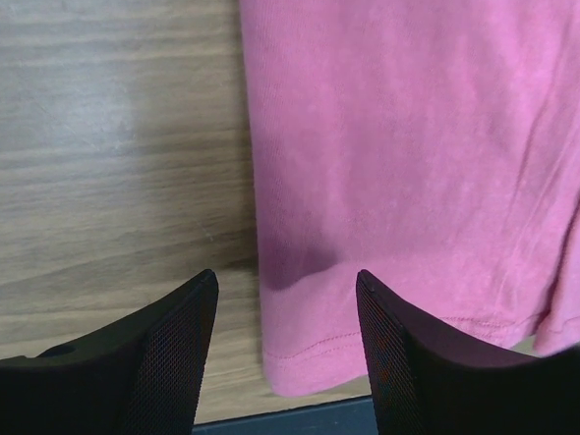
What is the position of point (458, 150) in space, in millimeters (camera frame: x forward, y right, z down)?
(142, 63, -25)

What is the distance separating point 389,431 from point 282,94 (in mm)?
100

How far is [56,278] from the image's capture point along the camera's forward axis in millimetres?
146

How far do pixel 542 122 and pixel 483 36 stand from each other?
0.140 feet

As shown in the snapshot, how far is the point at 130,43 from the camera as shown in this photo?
109 millimetres

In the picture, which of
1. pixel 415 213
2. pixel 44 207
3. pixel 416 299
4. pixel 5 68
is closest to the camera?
pixel 5 68

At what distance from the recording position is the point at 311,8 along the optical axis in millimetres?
111

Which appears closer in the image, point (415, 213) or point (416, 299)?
point (415, 213)

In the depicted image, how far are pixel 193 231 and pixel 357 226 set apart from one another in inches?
2.53

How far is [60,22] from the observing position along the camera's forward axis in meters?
0.104

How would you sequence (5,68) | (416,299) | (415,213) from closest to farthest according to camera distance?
(5,68) → (415,213) → (416,299)

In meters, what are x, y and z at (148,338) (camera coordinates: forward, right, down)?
(0.083, -0.031, 0.026)

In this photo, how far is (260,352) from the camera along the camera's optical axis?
0.187 metres

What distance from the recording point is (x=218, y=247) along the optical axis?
0.494ft

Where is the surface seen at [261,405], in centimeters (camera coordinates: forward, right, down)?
(21.2, -1.6, 10.5)

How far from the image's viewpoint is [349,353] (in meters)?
0.197

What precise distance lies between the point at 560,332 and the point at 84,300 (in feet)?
0.804

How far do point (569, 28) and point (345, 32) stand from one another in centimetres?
7.7

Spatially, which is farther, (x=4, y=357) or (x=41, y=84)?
(x=4, y=357)

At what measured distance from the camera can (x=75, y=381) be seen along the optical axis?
2.22 inches

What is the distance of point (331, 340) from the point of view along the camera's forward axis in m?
0.189

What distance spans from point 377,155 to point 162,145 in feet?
0.244

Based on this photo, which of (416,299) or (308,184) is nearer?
(308,184)
